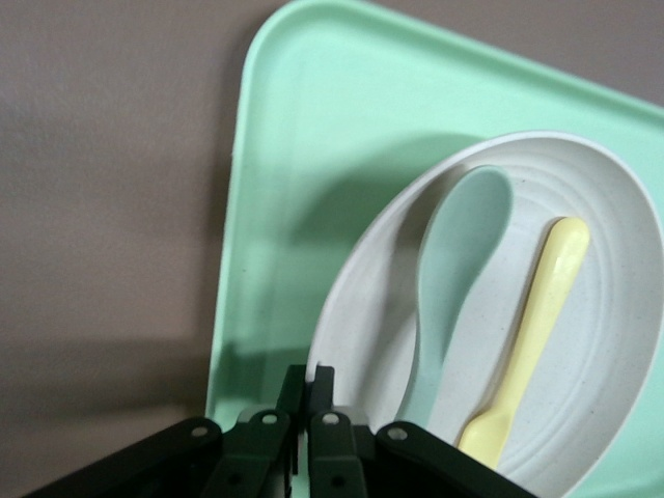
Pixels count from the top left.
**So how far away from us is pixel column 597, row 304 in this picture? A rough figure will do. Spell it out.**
Nine inches.

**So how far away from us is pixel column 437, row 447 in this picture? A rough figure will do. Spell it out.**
Four inches.

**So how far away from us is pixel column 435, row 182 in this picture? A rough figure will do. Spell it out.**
Six inches.

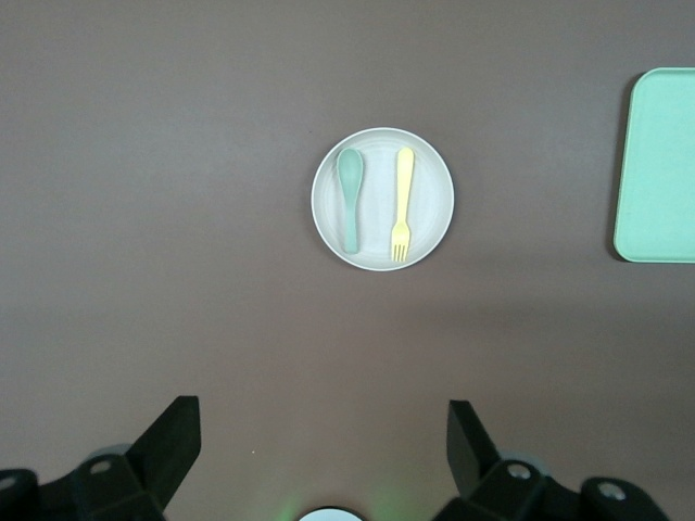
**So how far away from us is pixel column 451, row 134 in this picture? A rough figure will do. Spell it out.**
Twenty-three inches.

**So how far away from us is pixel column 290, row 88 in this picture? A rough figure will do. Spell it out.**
Twenty-three inches.

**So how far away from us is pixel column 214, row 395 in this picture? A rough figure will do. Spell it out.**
Twenty-six inches.

